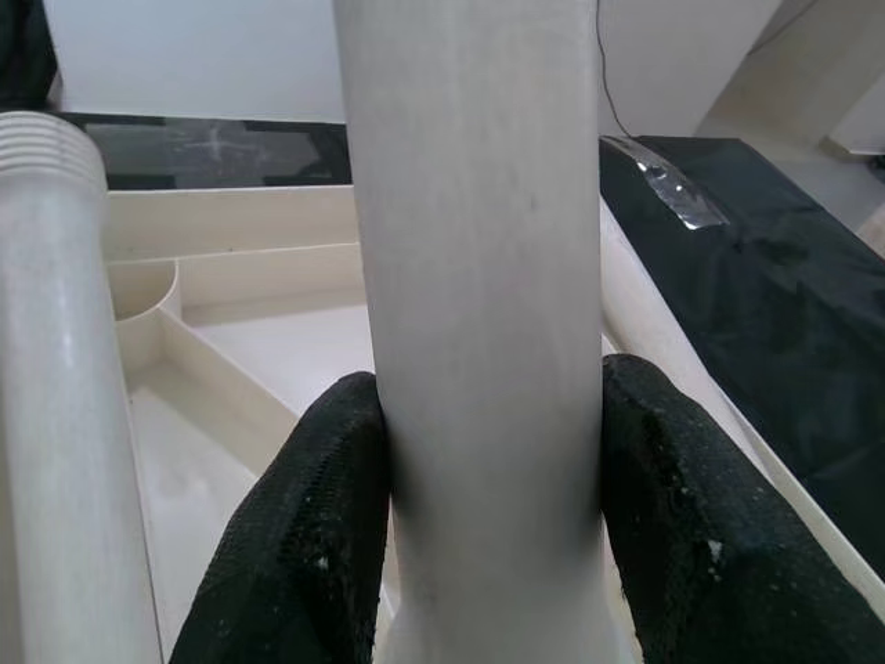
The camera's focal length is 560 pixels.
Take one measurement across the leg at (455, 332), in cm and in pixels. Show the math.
Physical size ≈ 3.4 cm
Endpoints: (372, 337), (601, 325)
Apparent size = √((601 − 372)² + (337 − 325)²) = 229 px
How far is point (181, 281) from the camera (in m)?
0.25
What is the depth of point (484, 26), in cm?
6.8
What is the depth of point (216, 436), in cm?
22.2
